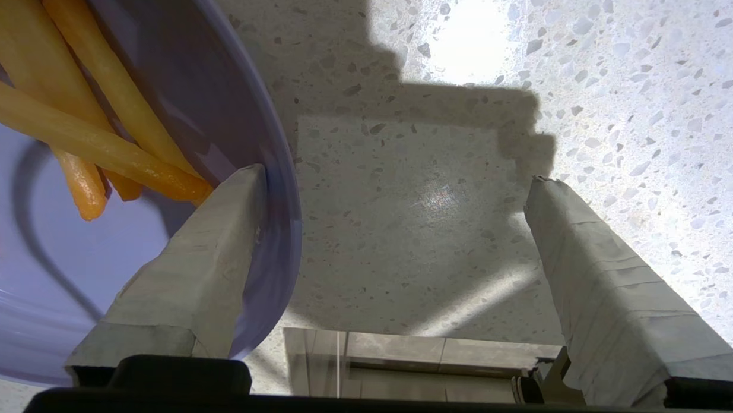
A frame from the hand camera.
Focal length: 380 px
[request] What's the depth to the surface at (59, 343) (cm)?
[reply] 17.2
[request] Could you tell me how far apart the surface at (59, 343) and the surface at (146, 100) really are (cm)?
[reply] 12.9
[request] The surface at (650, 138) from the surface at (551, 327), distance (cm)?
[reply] 9.1
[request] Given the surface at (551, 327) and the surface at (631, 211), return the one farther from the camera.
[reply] surface at (551, 327)
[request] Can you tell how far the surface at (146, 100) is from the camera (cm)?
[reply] 12.4
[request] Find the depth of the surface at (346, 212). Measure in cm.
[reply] 14.5
